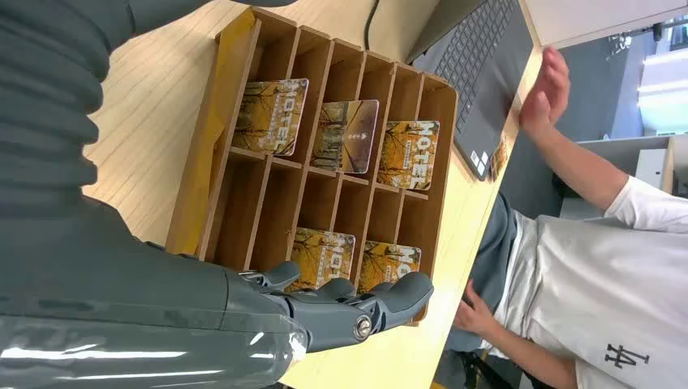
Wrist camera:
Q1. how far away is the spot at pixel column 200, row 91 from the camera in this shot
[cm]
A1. roughly 25.9 centimetres

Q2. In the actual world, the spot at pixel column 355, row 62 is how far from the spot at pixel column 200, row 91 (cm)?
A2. roughly 11.6 centimetres

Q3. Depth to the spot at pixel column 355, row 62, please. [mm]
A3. roughly 277 millimetres

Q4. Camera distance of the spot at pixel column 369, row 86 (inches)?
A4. roughly 11.6 inches

